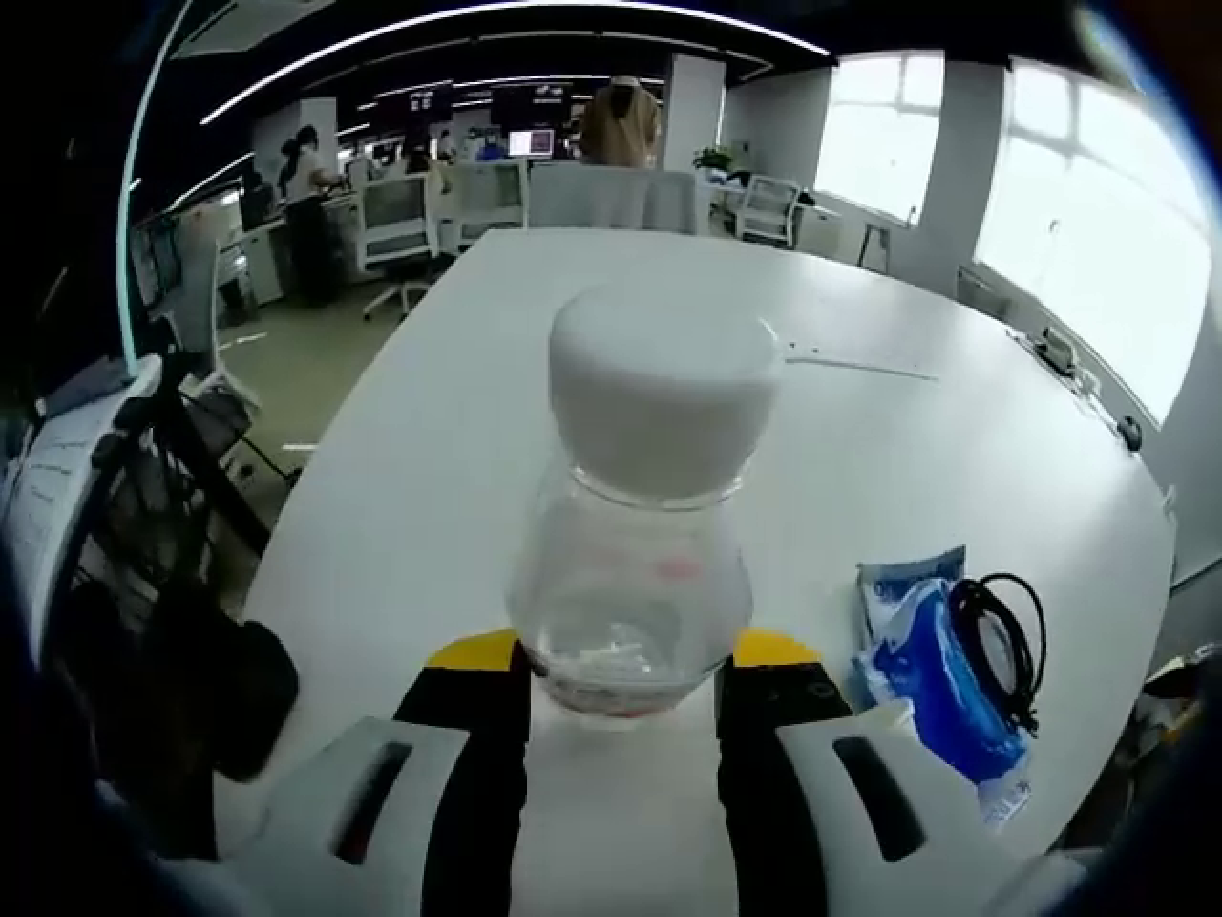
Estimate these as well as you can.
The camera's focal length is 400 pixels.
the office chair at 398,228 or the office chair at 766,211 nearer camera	the office chair at 398,228
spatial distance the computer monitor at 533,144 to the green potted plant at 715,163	156.6 centimetres
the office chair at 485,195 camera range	198.1 centimetres
